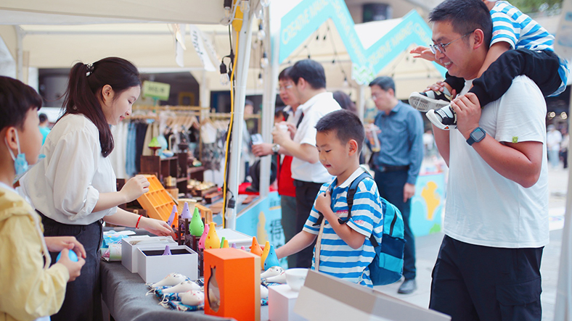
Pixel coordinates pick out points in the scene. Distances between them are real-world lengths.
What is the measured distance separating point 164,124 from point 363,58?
9.46 feet

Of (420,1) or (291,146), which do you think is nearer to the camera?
(291,146)

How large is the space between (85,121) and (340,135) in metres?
1.07

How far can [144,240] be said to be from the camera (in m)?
2.04

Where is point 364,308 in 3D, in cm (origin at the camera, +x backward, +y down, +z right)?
(-98, 33, 17)

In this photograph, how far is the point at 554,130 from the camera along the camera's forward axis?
17.7 meters

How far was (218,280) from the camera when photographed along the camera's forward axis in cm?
130

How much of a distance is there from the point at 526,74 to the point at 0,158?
62.3 inches

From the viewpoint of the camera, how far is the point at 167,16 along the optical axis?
2814 millimetres

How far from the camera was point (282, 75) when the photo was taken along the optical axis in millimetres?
3384

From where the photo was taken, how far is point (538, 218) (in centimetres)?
149

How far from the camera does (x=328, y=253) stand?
1900 millimetres

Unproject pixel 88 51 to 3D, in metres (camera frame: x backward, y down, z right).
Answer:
(-5.61, -1.42, -2.56)

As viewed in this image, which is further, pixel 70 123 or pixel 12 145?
pixel 70 123

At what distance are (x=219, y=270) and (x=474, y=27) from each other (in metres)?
1.19

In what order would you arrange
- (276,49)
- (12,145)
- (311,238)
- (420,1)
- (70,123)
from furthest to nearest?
(420,1)
(276,49)
(311,238)
(70,123)
(12,145)

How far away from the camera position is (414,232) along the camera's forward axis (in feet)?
19.9

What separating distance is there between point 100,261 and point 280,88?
1.94m

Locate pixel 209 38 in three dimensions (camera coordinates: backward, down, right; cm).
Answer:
(-553, -155, -97)

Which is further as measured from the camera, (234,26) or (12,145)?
(234,26)

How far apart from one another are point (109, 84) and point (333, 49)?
22.4ft

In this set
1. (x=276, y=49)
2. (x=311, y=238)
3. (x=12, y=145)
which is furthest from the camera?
(x=276, y=49)

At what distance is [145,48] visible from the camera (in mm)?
5829
